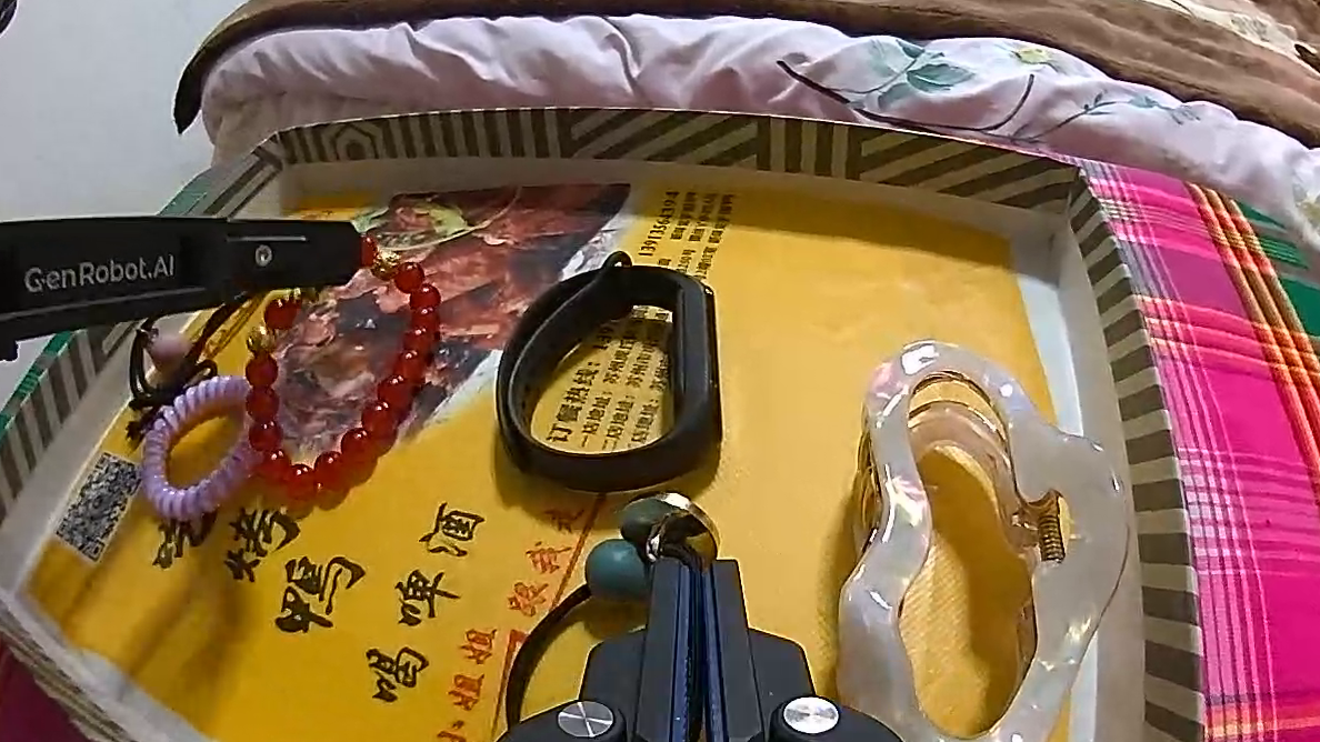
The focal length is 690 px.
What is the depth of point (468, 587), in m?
0.143
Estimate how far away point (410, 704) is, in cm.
12.6
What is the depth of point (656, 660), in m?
0.092
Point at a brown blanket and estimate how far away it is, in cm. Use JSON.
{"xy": [1189, 8], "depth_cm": 63.4}
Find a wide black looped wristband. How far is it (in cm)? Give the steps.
Pixel: (596, 299)
Opposite edges: (498, 377), (717, 367)
Apparent size = sqrt((717 - 498)^2 + (377 - 367)^2) = 219 px
Real size ≈ 5.3 cm
Distance = focal length * real size / apparent size = 690 * 5.3 / 219 = 16.7 cm
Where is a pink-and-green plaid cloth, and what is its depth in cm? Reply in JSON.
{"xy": [1262, 399], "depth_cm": 16.2}
